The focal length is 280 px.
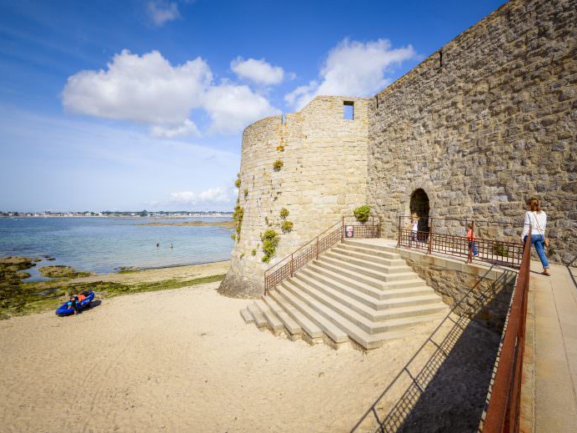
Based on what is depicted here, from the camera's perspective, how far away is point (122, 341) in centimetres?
961

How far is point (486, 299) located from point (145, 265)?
96.3 feet

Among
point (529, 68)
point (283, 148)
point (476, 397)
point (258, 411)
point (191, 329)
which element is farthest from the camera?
point (283, 148)

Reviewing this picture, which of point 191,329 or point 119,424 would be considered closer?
point 119,424

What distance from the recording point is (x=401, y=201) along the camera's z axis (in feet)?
40.0

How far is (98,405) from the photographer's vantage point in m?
6.34

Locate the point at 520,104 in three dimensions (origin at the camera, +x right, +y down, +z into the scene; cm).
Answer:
(655, -315, 776)

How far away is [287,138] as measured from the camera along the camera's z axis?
14116 millimetres

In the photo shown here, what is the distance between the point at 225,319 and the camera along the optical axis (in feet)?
35.2

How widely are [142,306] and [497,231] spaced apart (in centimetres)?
1493

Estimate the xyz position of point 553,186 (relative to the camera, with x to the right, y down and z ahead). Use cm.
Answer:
(672, -76, 696)

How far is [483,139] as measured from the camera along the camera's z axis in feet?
28.8

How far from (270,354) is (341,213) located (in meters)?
7.98

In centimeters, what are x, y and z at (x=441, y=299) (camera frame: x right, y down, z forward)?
(410, 221, 743)

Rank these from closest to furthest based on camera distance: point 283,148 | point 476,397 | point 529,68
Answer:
point 476,397, point 529,68, point 283,148

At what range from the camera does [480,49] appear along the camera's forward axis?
8.98 metres

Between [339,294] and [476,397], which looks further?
[339,294]

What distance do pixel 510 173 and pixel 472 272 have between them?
3.51m

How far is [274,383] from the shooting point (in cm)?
625

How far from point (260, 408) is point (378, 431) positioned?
90.1 inches

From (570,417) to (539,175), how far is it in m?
7.19

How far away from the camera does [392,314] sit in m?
6.85

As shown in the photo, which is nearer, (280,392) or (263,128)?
(280,392)
